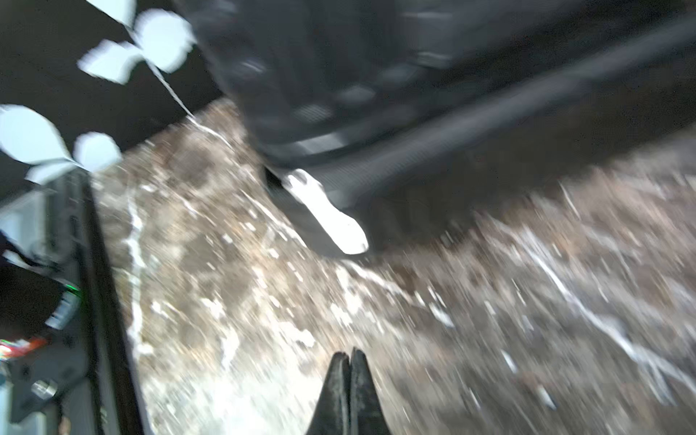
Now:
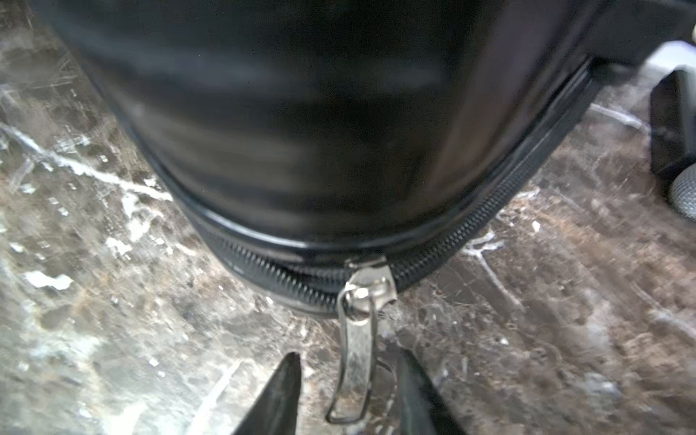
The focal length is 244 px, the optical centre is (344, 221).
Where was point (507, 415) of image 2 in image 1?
out of view
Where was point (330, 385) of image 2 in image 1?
out of view
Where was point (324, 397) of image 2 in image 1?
out of view
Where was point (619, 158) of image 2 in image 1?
out of view
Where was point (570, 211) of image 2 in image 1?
out of view
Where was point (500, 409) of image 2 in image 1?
out of view
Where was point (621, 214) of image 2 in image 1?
out of view
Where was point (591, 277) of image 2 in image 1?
out of view
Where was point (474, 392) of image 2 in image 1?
out of view
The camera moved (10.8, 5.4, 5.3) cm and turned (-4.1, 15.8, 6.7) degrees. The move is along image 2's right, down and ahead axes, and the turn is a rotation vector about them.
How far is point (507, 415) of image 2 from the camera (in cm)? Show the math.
Same point in image 1: out of view, so can't triangulate
Depth ≈ 13.9 cm
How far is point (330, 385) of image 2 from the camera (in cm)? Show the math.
Same point in image 1: out of view, so can't triangulate
Depth ≈ 14.2 cm
